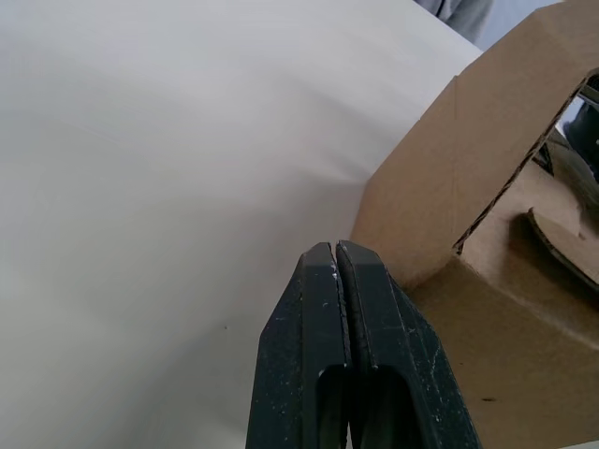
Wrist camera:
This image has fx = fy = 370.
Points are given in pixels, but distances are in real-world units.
Question: How much distance lies between pixel <518, 266> and pixel <448, 322>, point to point?
Answer: 0.8 inches

Question: How much distance lies between pixel <580, 371> and pixel <450, 224>, point to point?
Answer: 1.5 inches

Question: How much distance lies between pixel <284, 334> and pixel <518, 306>, point to point?
Answer: 1.8 inches

Question: Compute the depth of pixel <518, 306> in camera coordinates.
Answer: 2.8 inches

Question: How far does the camera sit from pixel <284, 334>?
Answer: 2.5 inches

Question: What distance is pixel <294, 311> from the camera at?
Answer: 2.7 inches

Question: Does the gap between the lens and pixel <518, 266> exceed 2 inches? (yes/no)
Answer: yes

Question: What depth does the camera see pixel <448, 322> at?
Answer: 3.0 inches

